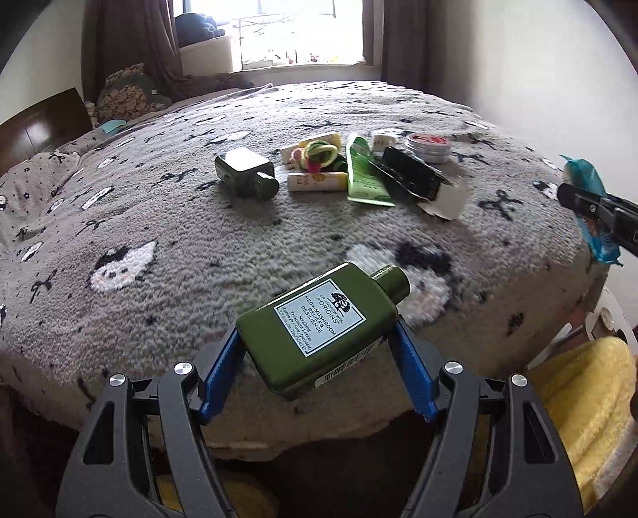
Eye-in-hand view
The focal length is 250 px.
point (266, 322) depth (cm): 10
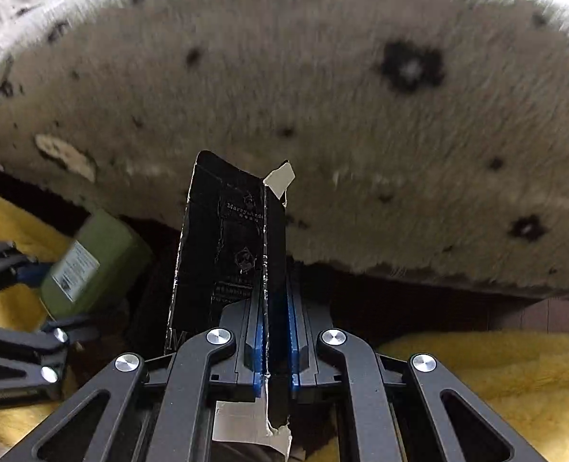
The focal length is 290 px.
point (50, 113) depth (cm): 17
